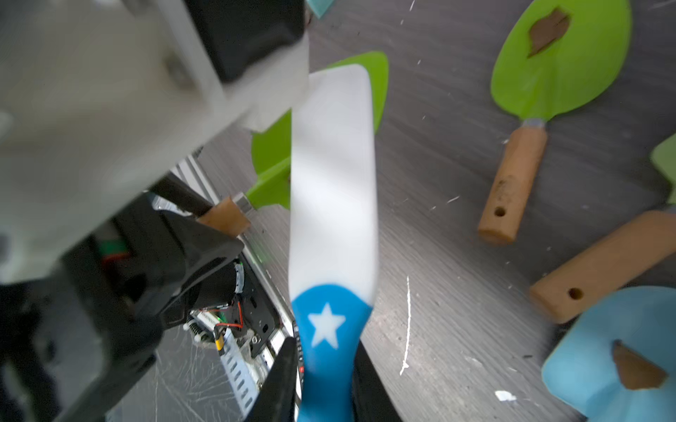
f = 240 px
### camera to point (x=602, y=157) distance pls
It's about 15.8 centimetres away.

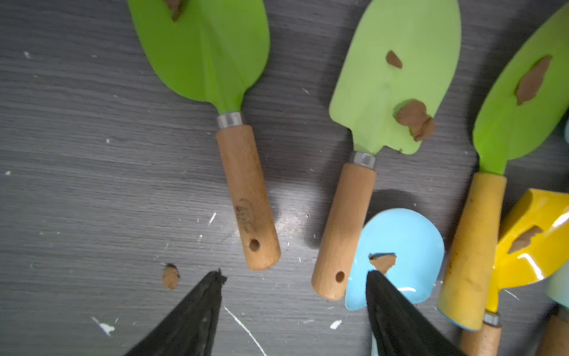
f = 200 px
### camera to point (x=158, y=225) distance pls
It's about 13.9 centimetres away.

